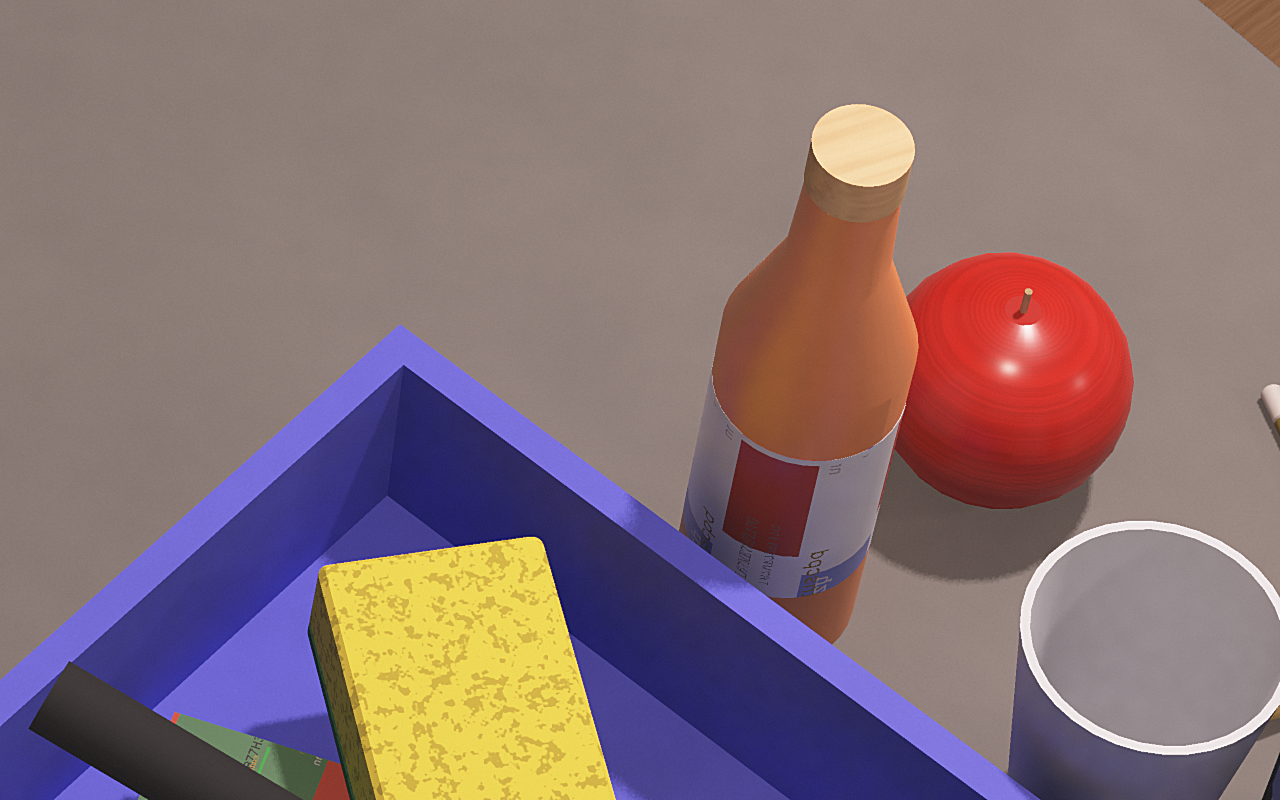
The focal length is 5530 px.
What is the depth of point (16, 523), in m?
1.758
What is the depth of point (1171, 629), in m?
1.706
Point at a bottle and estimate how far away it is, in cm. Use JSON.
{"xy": [812, 382], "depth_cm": 163.9}
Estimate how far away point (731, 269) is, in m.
1.848
